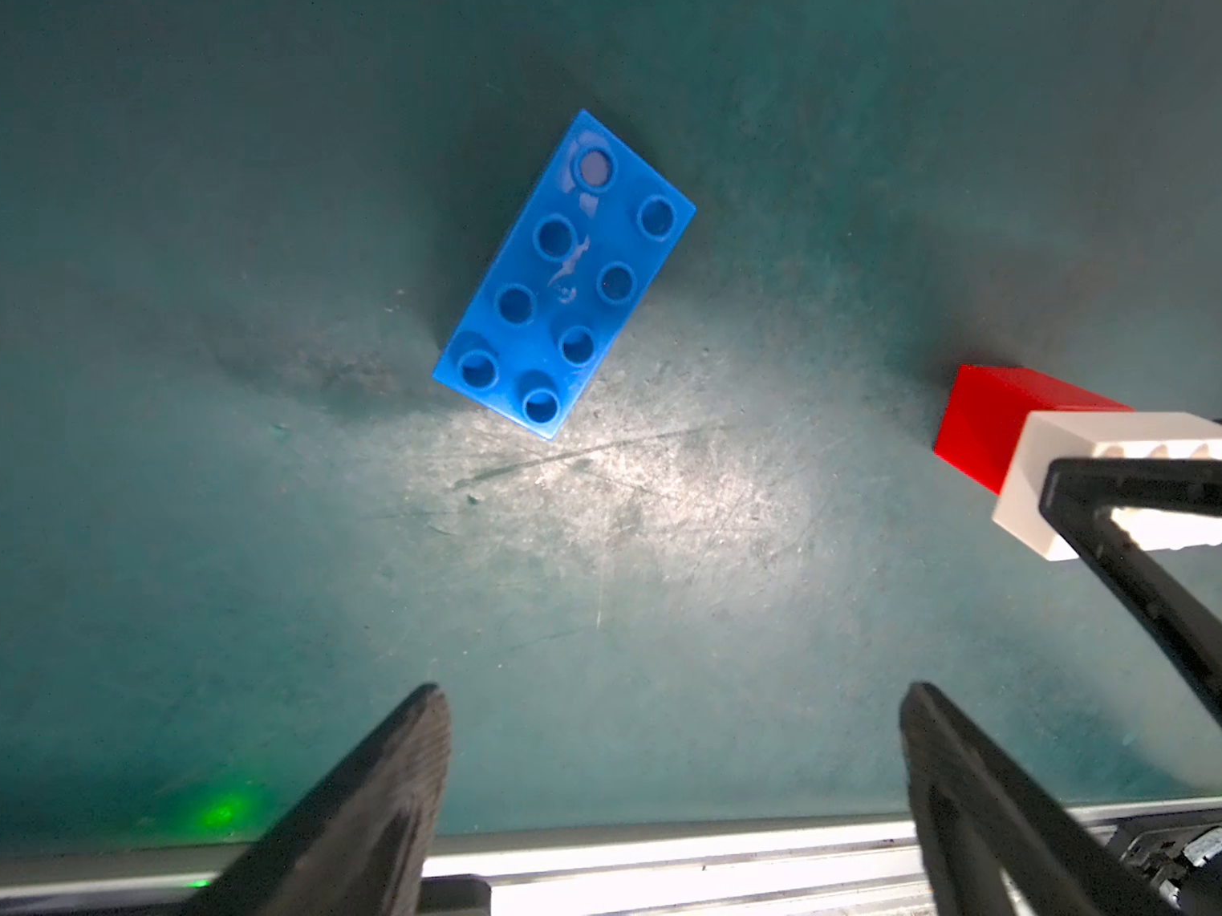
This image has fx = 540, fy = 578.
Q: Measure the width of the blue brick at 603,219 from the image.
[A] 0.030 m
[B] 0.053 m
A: [A] 0.030 m
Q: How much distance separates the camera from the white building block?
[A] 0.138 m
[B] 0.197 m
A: [A] 0.138 m
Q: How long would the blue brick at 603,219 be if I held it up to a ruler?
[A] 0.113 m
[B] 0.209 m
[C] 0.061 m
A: [C] 0.061 m
